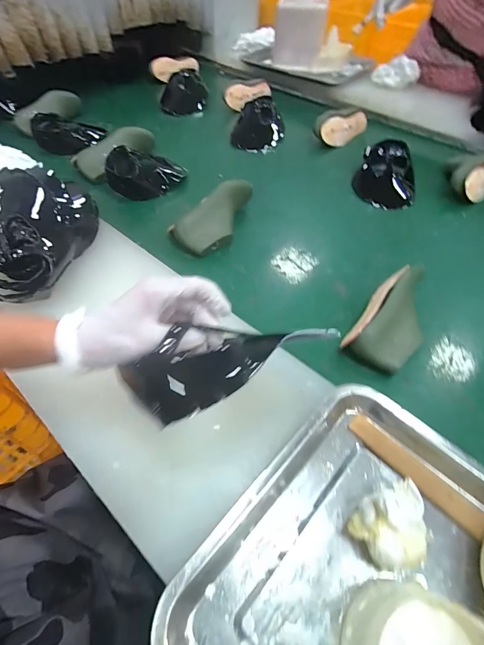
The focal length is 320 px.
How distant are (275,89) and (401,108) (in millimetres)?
392

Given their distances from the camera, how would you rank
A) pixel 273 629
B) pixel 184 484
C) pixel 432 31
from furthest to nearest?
pixel 432 31 → pixel 184 484 → pixel 273 629

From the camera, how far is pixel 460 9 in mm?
771

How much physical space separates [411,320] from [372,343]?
68 mm

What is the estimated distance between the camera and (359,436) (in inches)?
13.14

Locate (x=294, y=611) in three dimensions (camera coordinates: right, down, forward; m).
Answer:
(0.041, 0.224, 0.247)

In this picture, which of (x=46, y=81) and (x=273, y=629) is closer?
(x=273, y=629)

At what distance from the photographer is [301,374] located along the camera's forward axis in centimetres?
37.3

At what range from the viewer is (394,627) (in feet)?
0.679

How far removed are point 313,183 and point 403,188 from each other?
195mm

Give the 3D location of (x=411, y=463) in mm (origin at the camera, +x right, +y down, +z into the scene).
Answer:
(167, 140, 316)

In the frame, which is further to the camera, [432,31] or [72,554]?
[432,31]

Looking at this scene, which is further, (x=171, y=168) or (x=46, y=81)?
(x=46, y=81)

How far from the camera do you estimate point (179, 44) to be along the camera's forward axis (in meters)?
1.130

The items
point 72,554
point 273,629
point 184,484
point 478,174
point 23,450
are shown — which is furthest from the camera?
point 478,174

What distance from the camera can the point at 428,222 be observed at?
64.7 centimetres

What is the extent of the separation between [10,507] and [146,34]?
4.447 ft

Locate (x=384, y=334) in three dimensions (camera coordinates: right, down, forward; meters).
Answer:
(0.190, 0.016, 0.426)

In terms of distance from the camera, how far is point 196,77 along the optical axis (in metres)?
0.963

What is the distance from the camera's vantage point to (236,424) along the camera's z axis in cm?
33.9

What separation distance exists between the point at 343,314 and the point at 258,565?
0.350 meters

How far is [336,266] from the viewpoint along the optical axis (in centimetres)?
58.4

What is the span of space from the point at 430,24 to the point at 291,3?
1.271 feet
